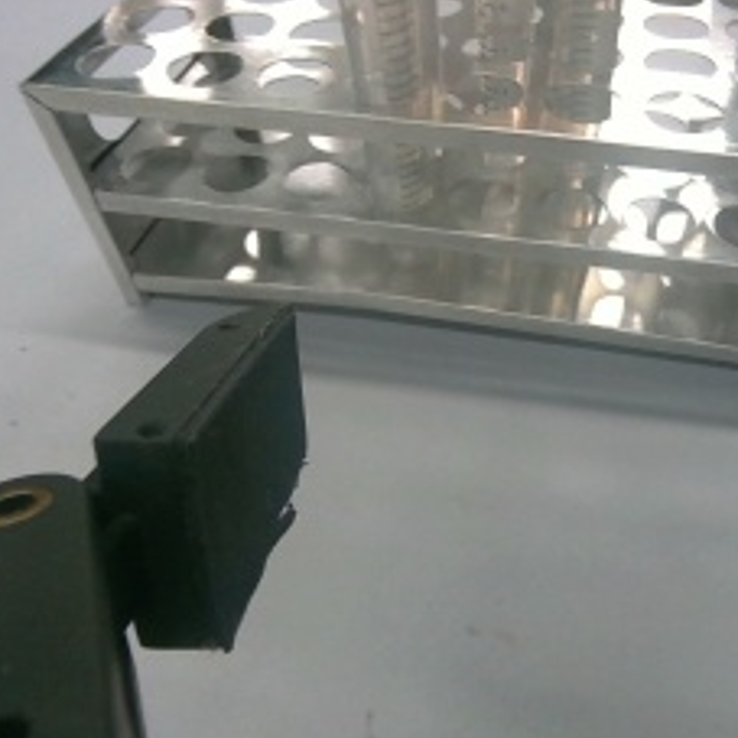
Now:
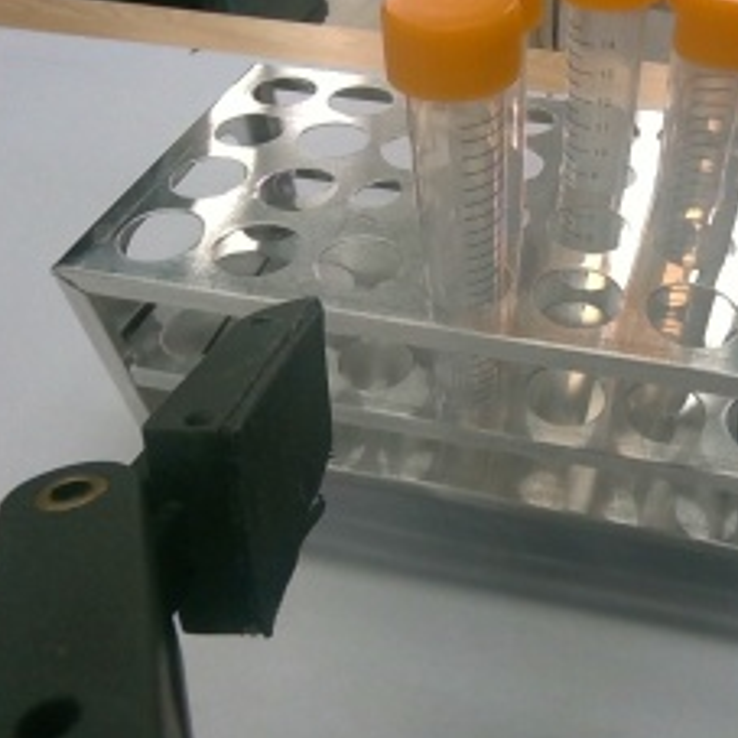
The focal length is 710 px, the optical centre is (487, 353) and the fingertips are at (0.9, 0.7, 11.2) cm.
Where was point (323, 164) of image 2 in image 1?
[263, 9]
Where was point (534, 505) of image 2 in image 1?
[474, 308]
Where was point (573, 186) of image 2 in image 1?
[489, 22]
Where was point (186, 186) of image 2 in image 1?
[138, 25]
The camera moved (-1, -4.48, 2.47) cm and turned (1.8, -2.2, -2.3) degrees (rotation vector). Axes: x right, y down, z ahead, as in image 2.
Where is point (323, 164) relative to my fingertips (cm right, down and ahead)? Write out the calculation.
Same point in image 1: (263, 9)
Lens distortion: small
Without the rotation = (263, 9) rotated by (-1.8, 2.2, 2.3) degrees = (309, 32)
Shift in y = 32 - 164 = -132 px
Pixels from centre = 32 - 353 = -321 px
Depth = (focal length × move down - pixels from centre × move ahead) / shift = (710 × (-4.48) - (-321) × 2.47) / (-132) = (-3180.8 - (-792.87)) / (-132) = -2387.93 / (-132) = 18.1 cm
Right of the camera = (x - centre x) × depth / focal length = (323 - 487) × 18.1 / 710 = -4.2 cm
Down from the camera = (y - centre y) × depth / focal length = (164 - 353) × 18.1 / 710 = -4.8 cm
Offset = (right, down, depth) - fingertips = (-4.2, -4.8, 18.1) - (0.9, 0.7, 11.2) = (-5.1, -5.5, 6.9) cm
If I closed now, would that point be between the fingertips? no
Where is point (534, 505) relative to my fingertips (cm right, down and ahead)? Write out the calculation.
Same point in image 1: (474, 308)
Lens distortion: small
Without the rotation = (474, 308) rotated by (-1.8, 2.2, 2.3) degrees = (503, 330)
Shift in y = 330 - 505 = -175 px
Pixels from centre = 330 - 353 = -23 px
Depth = (focal length × move down - pixels from centre × move ahead) / shift = (710 × (-4.48) - (-23) × 2.47) / (-175) = (-3180.8 - (-56.81)) / (-175) = -3123.99 / (-175) = 17.9 cm
Right of the camera = (x - centre x) × depth / focal length = (534 - 487) × 17.9 / 710 = 1.2 cm
Down from the camera = (y - centre y) × depth / focal length = (505 - 353) × 17.9 / 710 = 3.8 cm
Offset = (right, down, depth) - fingertips = (1.2, 3.8, 17.9) - (0.9, 0.7, 11.2) = (0.3, 3.1, 6.7) cm
If I closed now, would that point be between the fingertips? no
